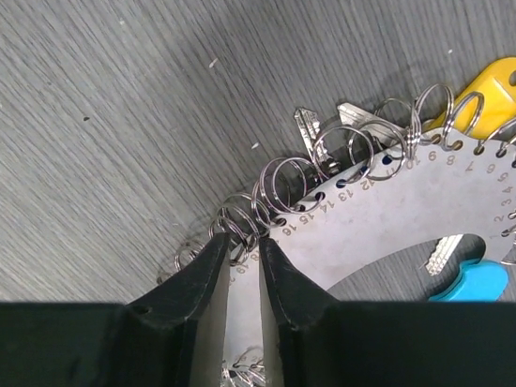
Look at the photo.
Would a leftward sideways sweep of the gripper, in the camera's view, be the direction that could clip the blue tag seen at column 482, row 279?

no

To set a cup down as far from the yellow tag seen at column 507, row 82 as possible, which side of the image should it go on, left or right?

left

